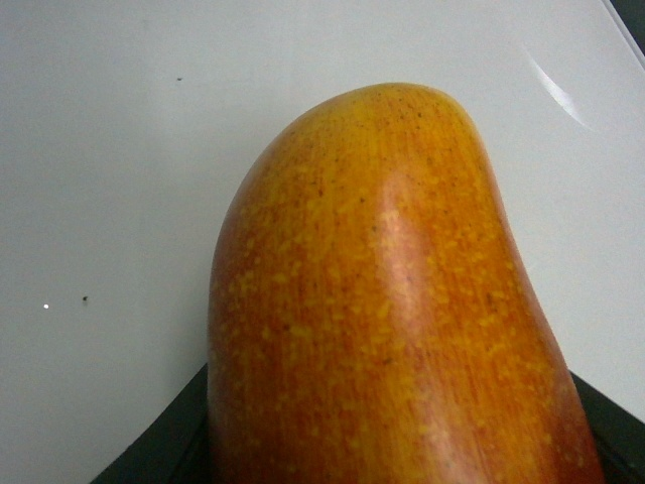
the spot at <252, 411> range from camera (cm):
6.1
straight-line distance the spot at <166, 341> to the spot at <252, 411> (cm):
4.5
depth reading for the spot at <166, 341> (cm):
9.7
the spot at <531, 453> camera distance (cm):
5.5
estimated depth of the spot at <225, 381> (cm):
6.5
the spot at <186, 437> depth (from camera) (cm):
6.3
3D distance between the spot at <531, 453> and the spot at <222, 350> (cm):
4.8
